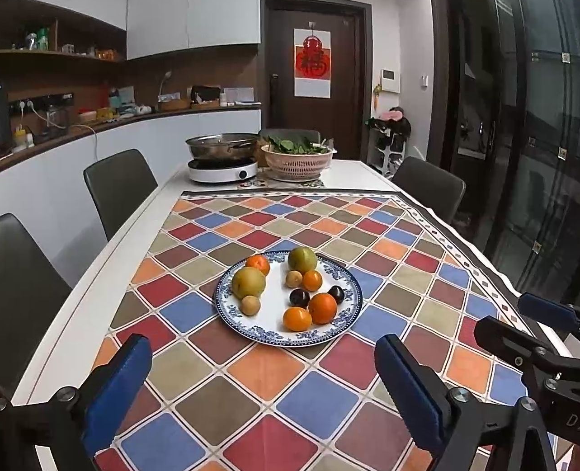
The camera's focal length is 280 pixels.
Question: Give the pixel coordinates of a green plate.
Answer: No green plate in view, so I can't say.

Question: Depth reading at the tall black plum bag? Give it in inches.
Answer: No tall black plum bag in view, so I can't say.

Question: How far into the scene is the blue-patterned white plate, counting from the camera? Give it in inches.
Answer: 13 inches

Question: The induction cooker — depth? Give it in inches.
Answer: 34 inches

